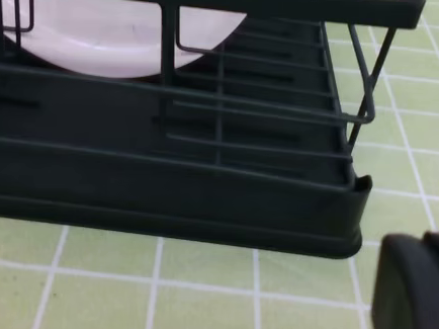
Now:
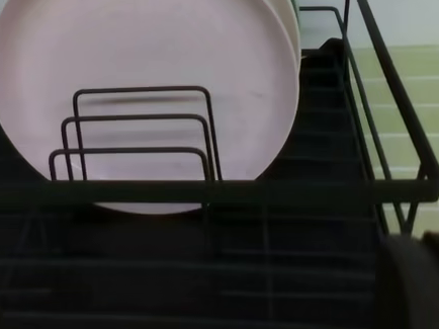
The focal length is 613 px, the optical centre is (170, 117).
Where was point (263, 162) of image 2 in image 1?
[224, 30]
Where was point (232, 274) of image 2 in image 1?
[177, 137]
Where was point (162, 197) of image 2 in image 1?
out of view
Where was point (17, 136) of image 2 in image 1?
out of view
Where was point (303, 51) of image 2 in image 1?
out of view
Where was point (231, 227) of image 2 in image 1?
[181, 96]
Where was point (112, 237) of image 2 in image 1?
[54, 90]
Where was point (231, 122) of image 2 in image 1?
out of view
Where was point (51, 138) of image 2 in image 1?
out of view
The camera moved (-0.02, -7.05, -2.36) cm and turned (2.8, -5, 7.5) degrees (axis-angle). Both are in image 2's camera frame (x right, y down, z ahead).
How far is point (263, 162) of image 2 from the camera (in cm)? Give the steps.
In image 1: (224, 30)
Lens distortion: small
Without the rotation = (224, 30) rotated by (-2.8, 5, -7.5) degrees = (268, 50)
Disparity in y = 50 - 162 = -112 px
Pixels from centre = 50 - 117 = -67 px
Depth = (focal length × move down - pixels from centre × move ahead) / disparity = (613 × (-7.05) - (-67) × (-2.36)) / (-112) = (-4321.65 - 158.12) / (-112) = -4479.77 / (-112) = 40.0 cm
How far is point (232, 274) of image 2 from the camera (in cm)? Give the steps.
In image 1: (177, 137)
Lens distortion: small
Without the rotation = (177, 137) rotated by (-2.8, 5, -7.5) degrees = (235, 163)
Disparity in y = 163 - 274 = -111 px
Pixels from centre = 163 - 117 = 46 px
Depth = (focal length × move down - pixels from centre × move ahead) / disparity = (613 × (-7.05) - 46 × (-2.36)) / (-111) = (-4321.65 - (-108.56)) / (-111) = -4213.09 / (-111) = 38.0 cm
